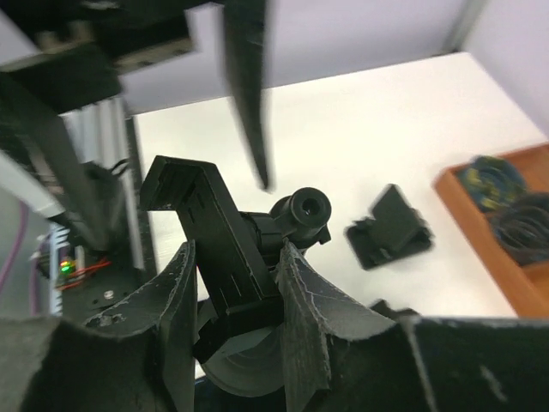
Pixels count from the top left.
(1) How far into the scene is the spot at pixel (516, 307), counting from the camera? (Unit: inches) Answer in JSON.
Solution: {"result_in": 20}
(2) From where the camera stands, is the spot at pixel (308, 178) or the spot at pixel (111, 293) closer? Answer in JSON.
Solution: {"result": "spot at pixel (111, 293)"}
(3) how far the spot at pixel (9, 170) from the spot at pixel (111, 293)
(Unit: inches) Answer in JSON.
Solution: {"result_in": 8}
(4) What's the distance from my viewpoint to the spot at pixel (474, 184)? (Unit: inches) Answer in JSON.
Solution: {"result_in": 21}
